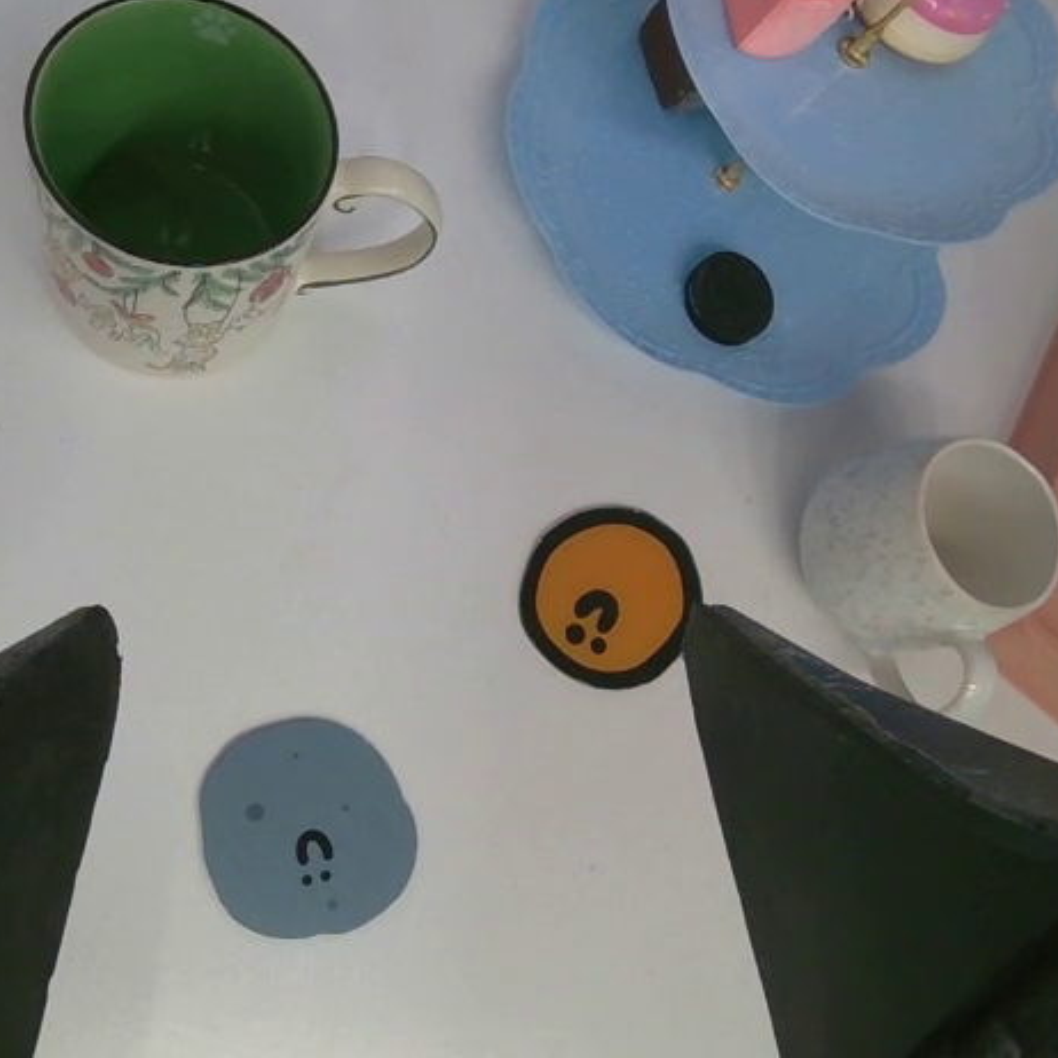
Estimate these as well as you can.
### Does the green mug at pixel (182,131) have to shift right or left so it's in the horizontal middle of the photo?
Right

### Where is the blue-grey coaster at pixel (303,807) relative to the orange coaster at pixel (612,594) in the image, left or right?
Left

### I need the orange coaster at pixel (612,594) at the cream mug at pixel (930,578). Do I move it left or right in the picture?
Right

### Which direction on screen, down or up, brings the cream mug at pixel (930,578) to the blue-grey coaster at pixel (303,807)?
Down

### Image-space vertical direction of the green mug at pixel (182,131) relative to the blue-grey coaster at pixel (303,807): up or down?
Up

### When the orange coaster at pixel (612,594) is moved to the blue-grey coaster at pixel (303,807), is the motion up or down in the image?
Down

